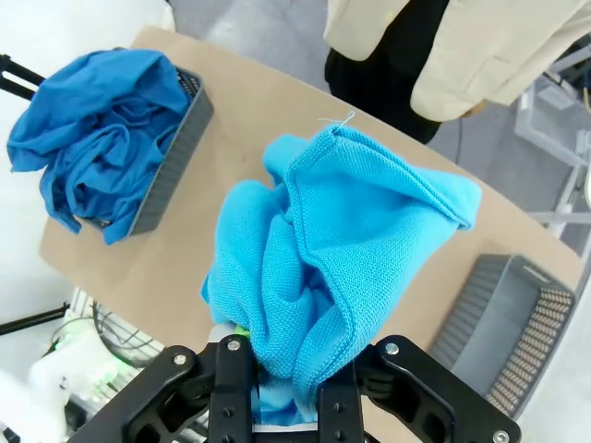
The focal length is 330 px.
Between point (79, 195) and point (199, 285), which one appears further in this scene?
point (199, 285)

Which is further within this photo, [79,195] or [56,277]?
[56,277]

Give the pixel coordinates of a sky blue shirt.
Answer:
[323,267]

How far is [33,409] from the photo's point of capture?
41.8cm

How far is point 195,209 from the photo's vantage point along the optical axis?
0.621m

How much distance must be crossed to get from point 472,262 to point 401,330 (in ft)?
0.654

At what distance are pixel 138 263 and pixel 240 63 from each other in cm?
45.2

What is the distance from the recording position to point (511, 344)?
0.610 meters

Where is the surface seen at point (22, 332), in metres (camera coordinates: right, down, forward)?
(-1.212, 0.461, 1.083)

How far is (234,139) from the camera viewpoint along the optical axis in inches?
24.24

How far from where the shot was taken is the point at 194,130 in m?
0.561

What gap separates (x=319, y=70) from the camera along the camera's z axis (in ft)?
4.817

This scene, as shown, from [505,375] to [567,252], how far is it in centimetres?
32.2

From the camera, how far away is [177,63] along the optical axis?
0.610 metres

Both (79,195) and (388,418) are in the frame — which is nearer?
(79,195)

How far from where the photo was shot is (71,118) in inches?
15.62

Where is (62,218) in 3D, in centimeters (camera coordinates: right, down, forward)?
(-41.6, -1.9, 50.0)

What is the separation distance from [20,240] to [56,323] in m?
0.732
